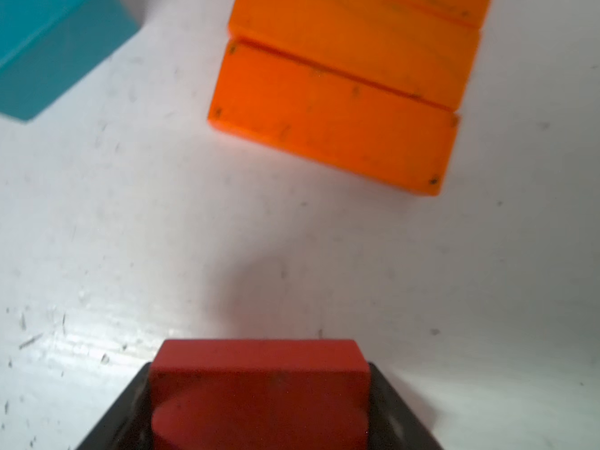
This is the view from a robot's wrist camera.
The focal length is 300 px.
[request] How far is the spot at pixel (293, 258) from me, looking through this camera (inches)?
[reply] about 5.0 inches
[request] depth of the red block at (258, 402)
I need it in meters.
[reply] about 0.083 meters
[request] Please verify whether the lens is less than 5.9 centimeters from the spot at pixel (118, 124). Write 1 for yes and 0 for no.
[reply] 0
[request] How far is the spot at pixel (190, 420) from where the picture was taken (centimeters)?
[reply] about 8.1 centimeters
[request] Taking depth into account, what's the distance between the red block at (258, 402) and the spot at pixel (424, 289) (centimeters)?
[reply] about 8.4 centimeters
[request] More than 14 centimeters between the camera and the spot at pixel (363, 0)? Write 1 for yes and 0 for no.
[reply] 0
